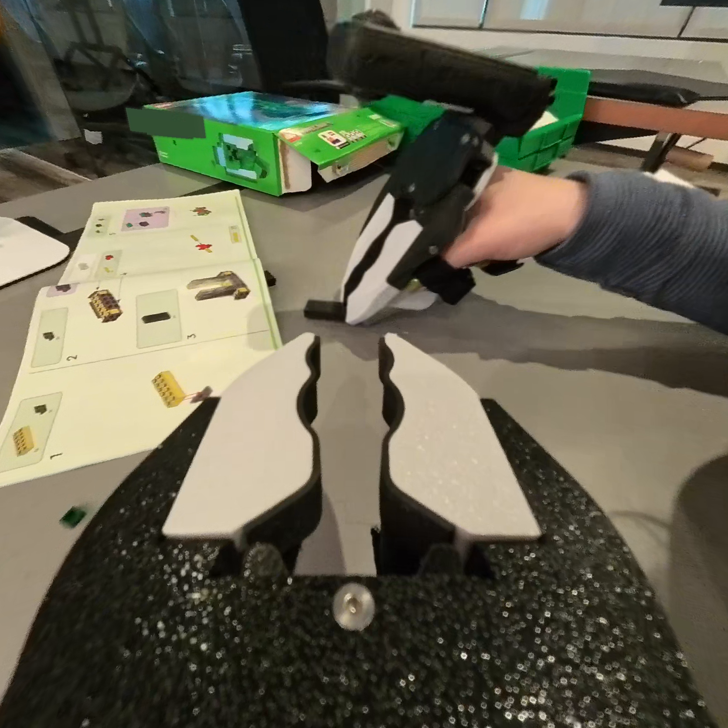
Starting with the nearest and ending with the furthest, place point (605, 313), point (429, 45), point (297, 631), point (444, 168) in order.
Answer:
point (297, 631), point (429, 45), point (444, 168), point (605, 313)

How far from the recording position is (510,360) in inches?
10.74

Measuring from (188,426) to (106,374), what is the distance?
0.20m

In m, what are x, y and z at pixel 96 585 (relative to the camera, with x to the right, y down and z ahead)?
(-0.042, 0.035, 0.054)

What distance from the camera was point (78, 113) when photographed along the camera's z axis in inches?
87.70

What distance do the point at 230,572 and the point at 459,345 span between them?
0.25 metres

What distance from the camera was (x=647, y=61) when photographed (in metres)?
1.21

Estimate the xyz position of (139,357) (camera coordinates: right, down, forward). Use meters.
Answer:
(-0.163, -0.005, 0.249)

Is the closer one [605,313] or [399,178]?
[399,178]

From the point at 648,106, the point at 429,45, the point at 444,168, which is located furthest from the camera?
the point at 648,106

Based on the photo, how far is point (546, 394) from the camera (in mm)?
250

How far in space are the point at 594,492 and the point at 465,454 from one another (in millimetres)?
167

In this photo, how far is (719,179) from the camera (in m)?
2.84

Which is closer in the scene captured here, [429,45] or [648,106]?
[429,45]

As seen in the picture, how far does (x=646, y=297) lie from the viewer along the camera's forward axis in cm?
25.5

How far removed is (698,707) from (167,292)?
1.083ft

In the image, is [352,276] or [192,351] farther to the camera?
[352,276]

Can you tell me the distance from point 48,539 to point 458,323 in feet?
0.97

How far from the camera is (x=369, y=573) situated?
0.16 metres

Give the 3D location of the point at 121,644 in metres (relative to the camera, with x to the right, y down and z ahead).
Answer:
(-0.032, 0.037, 0.045)

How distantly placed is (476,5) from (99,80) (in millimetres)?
3333

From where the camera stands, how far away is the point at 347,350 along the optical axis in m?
0.27

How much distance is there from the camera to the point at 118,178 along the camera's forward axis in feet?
1.65
